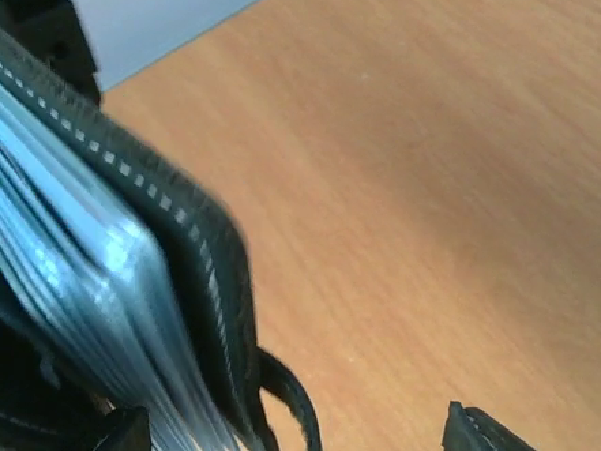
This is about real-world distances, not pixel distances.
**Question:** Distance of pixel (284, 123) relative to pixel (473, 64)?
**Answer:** Around 21.0 centimetres.

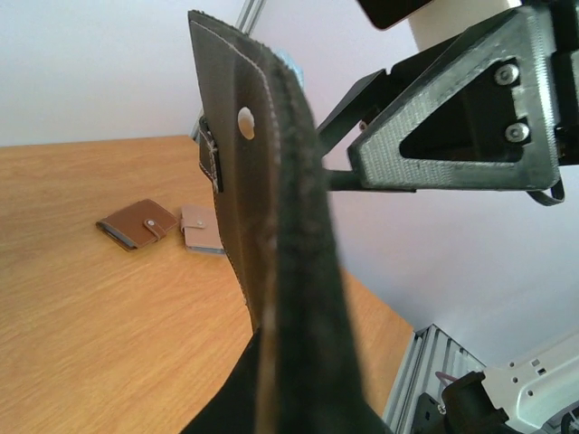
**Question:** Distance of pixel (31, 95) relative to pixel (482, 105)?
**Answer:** Around 64.3 centimetres.

